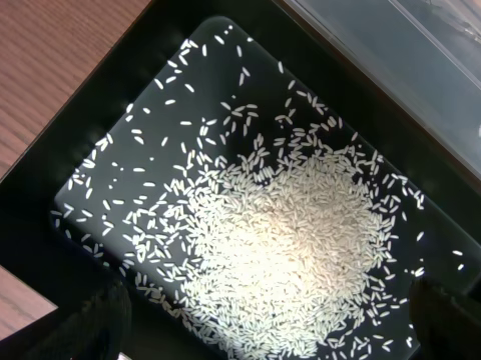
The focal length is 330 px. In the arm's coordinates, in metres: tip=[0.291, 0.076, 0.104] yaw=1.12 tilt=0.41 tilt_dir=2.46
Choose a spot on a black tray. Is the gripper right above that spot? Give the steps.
Black tray: at (42, 259)
Spot straight below the gripper: (249, 224)
Error right in the picture ~ -0.122 m
Error up in the picture ~ -0.019 m
Picture right, in the arm's axes = (cos(yaw), sin(yaw)) = (cos(1.12), sin(1.12)) = (0.436, 0.900)
Picture up, in the arm's axes = (-sin(yaw), cos(yaw)) = (-0.900, 0.436)
Move = error right * picture right + error up * picture up = -0.122 * (0.436, 0.900) + (-0.019) * (-0.900, 0.436) = (-0.036, -0.118) m
Target = tip + move = (0.291, 0.076) + (-0.036, -0.118) = (0.255, -0.042) m
Length of the move = sqrt((-0.036)**2 + (-0.118)**2) = 0.123 m
Lined up (within 0.02 m)? 0.123 >= 0.02, so no
